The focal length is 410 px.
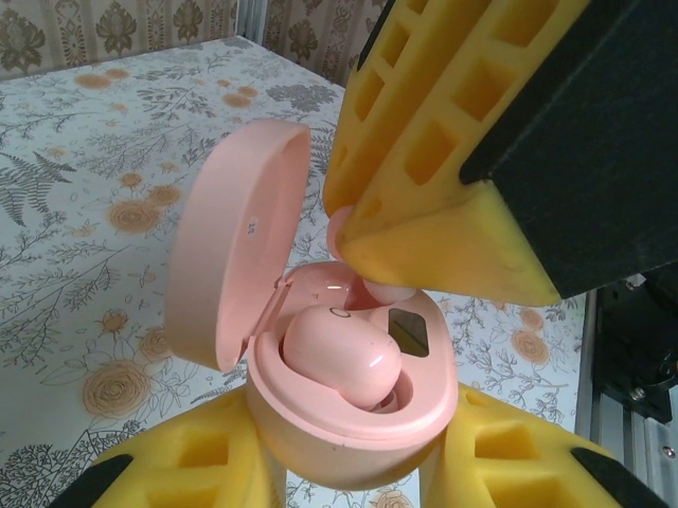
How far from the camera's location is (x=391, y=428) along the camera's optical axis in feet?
0.204

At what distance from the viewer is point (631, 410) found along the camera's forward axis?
384 mm

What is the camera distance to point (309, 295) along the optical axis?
9.2 centimetres

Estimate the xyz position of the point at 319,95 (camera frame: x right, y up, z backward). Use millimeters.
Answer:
(-39, 265, -686)

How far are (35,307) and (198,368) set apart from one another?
0.126 metres

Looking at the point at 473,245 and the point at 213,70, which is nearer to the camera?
the point at 473,245

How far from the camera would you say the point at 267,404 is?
0.064 m

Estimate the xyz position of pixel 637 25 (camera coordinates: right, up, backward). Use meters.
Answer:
(0.030, 0.024, -0.042)

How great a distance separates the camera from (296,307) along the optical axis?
87 mm

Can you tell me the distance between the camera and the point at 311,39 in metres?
0.788

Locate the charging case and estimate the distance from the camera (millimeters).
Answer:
(350, 423), 61 millimeters

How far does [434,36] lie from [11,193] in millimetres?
424

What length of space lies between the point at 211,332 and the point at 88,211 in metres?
0.378

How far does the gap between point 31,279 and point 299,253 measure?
0.716ft

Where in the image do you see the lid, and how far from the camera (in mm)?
(228, 242), 58 mm

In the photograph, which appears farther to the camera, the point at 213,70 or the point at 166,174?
the point at 213,70

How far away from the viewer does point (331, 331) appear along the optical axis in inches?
2.72

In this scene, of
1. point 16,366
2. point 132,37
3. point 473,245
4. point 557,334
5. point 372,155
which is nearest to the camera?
point 473,245

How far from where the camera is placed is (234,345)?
0.247 ft
